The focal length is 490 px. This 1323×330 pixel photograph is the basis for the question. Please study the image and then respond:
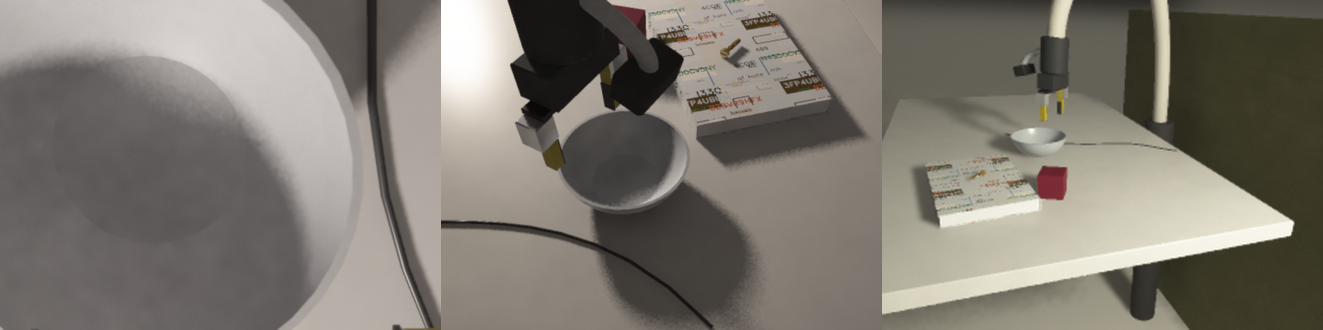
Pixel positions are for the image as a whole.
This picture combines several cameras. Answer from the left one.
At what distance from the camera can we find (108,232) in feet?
0.599

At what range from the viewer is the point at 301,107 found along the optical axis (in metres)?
0.148

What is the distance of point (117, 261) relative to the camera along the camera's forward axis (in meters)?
0.180

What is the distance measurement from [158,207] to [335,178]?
0.068m

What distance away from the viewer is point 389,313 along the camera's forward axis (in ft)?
0.647

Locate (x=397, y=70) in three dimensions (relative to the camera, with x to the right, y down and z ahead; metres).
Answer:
(0.061, -0.033, 0.170)

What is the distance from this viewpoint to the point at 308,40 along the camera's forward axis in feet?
0.410

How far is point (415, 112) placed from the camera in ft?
0.571

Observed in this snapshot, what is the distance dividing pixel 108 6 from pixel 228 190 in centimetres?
7.5

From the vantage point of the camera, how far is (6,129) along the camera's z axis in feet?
0.527

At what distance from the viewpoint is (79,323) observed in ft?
0.539

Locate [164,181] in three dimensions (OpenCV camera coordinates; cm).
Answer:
(-2.1, 0.6, 17.8)

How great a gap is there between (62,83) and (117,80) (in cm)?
1.9

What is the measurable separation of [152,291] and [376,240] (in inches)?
3.41

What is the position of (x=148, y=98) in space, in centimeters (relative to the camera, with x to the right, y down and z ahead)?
(-2.5, -2.3, 16.9)

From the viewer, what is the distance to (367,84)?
0.555ft

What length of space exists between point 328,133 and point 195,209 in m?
0.062
